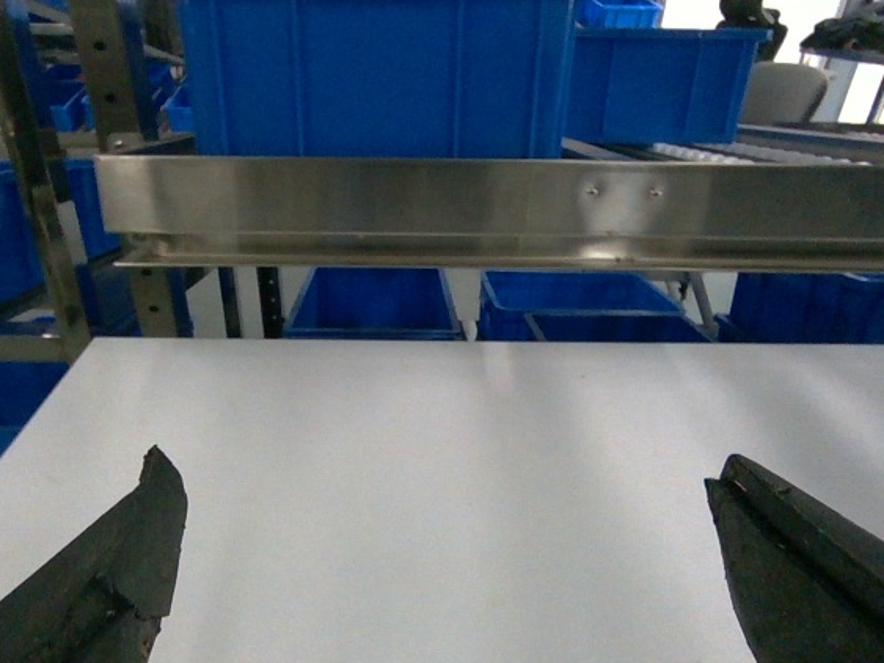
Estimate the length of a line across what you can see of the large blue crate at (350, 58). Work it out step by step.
True span ≈ 32.4 cm
Opposite edges: (186, 57), (569, 61)
Span in pixels = √((569 − 186)² + (61 − 57)²) = 383 px
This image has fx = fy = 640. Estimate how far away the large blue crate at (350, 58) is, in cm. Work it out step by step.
Distance = focal length × true span ÷ span in pixels = 640 × 32.4 ÷ 383 = 54.1 cm
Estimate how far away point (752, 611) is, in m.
0.091
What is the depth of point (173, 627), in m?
0.358
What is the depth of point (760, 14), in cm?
191.2
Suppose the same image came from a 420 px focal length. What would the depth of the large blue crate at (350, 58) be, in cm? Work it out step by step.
Distance = focal length × true span ÷ span in pixels = 420 × 32.4 ÷ 383 = 35.5 cm
